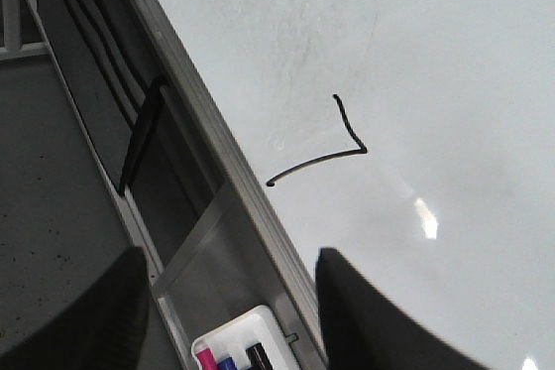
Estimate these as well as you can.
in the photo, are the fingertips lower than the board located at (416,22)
yes
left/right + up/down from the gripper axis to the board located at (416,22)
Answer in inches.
right: 4.6 inches, up: 1.4 inches
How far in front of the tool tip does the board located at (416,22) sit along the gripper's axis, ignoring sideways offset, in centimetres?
roughly 23.0 centimetres
